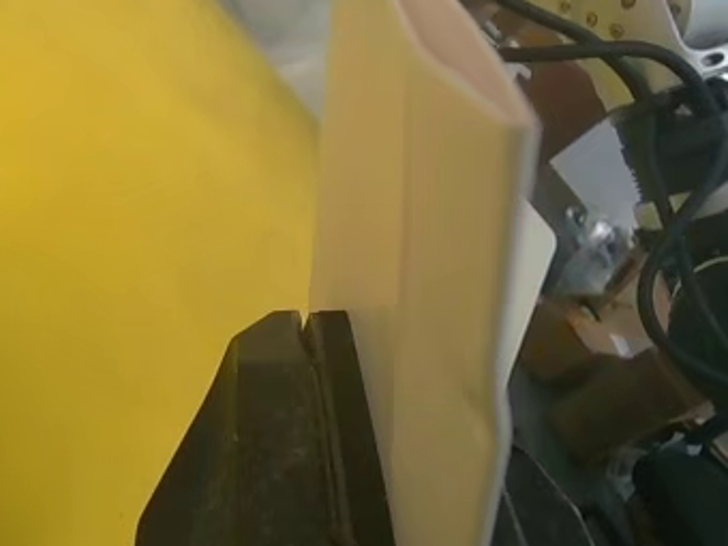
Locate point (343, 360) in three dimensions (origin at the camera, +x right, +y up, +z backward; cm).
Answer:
(-0.2, -0.8, -7.5)

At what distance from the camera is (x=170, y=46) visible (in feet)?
1.157

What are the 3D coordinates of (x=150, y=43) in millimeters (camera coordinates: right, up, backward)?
(-87, 93, -341)

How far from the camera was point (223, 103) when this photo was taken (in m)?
0.356

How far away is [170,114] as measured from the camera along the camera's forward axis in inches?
12.56

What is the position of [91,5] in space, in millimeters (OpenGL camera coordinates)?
(-106, 104, -322)

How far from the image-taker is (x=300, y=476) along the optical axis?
0.064m

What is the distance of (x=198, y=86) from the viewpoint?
0.349m

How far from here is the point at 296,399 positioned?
0.070 m

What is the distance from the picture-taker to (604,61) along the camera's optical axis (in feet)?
1.167

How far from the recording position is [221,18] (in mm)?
407

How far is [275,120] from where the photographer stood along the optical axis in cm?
38.3
